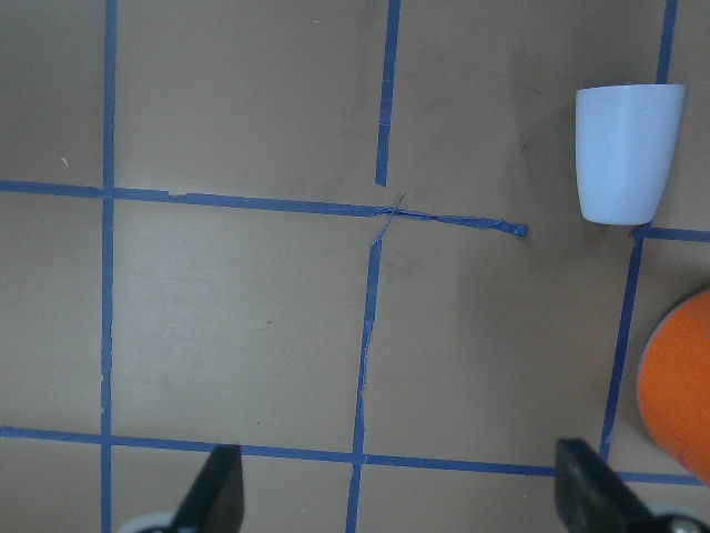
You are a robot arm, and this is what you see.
length of the cup at (627, 122)	11 cm
the cup at (627, 122) depth value	39 cm
